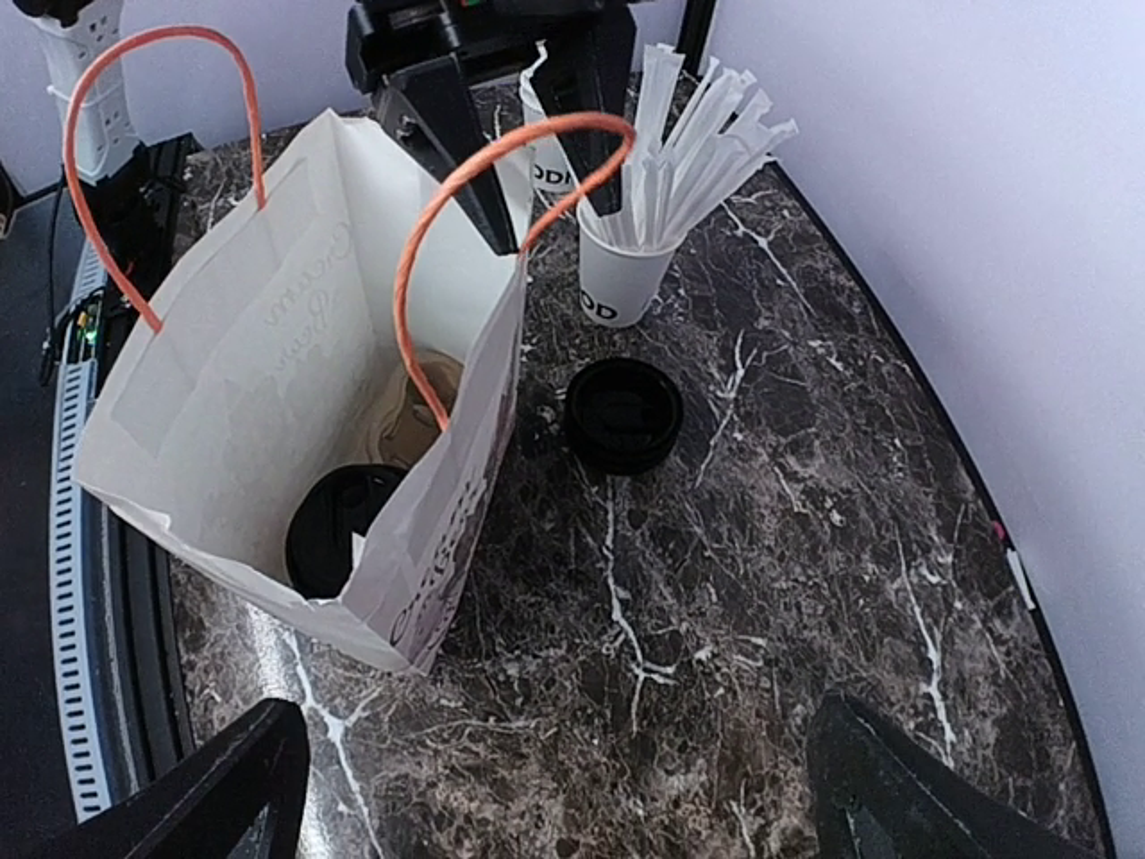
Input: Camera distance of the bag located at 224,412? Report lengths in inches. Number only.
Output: 10.3
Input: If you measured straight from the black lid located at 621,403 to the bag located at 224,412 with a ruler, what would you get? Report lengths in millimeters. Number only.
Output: 300
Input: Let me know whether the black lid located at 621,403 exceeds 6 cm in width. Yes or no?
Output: yes
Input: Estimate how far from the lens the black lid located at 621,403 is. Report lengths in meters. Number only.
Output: 0.477
